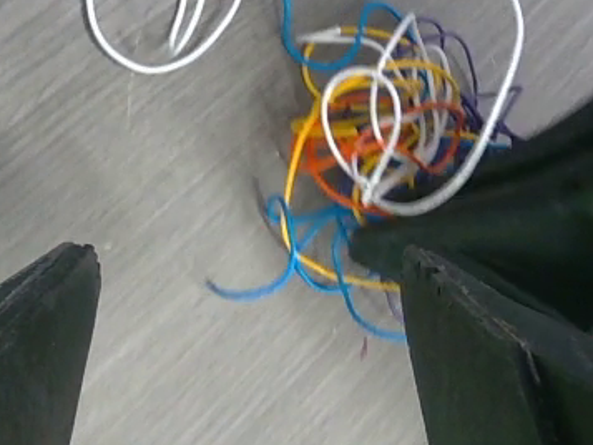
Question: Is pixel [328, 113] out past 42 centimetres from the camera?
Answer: No.

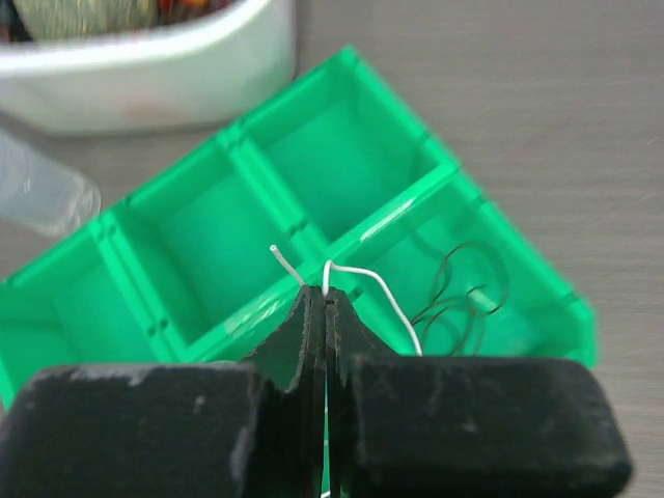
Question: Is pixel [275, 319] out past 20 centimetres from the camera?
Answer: Yes.

